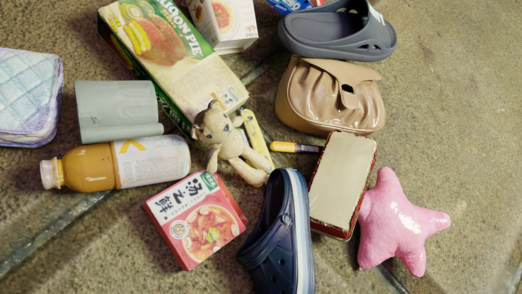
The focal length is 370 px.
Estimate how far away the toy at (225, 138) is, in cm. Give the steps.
Opposite edges: (209, 102), (259, 186)
Actual size ≈ 14.6 cm
Size in pixels = √((259 − 209)² + (186 − 102)²) = 98 px
Distance = focal length × actual size / size in pixels = 370 × 14.6 / 98 = 55.1 cm
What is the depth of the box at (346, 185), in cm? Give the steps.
Opposite edges: (353, 134), (321, 234)
Actual size ≈ 17.2 cm
Size in pixels = √((353 − 321)² + (234 − 134)²) = 105 px
Distance = focal length × actual size / size in pixels = 370 × 17.2 / 105 = 60.6 cm
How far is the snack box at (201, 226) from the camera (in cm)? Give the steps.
Opposite edges: (176, 182), (219, 250)
Actual size ≈ 11.7 cm
Size in pixels = √((219 − 176)² + (250 − 182)²) = 80 px
Distance = focal length × actual size / size in pixels = 370 × 11.7 / 80 = 54.1 cm
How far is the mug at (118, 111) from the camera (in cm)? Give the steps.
Opposite edges: (77, 111), (158, 111)
Actual size ≈ 11.2 cm
Size in pixels = 158 − 77 = 81 px
Distance = focal length × actual size / size in pixels = 370 × 11.2 / 81 = 51.2 cm
